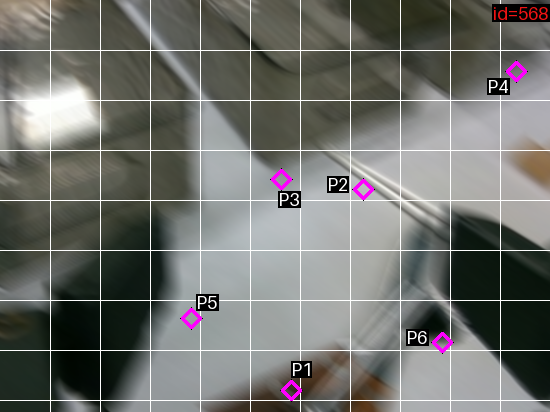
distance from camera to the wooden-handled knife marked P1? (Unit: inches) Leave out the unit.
6.6
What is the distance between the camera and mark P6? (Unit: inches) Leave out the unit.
7.7
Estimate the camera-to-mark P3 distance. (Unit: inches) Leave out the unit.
9.8
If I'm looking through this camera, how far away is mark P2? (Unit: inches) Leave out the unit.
10.0
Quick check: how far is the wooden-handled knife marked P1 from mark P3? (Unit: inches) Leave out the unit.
5.1
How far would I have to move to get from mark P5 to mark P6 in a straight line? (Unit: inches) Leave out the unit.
5.2
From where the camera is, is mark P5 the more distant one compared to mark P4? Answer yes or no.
no
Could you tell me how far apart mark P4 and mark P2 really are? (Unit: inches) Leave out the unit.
9.6
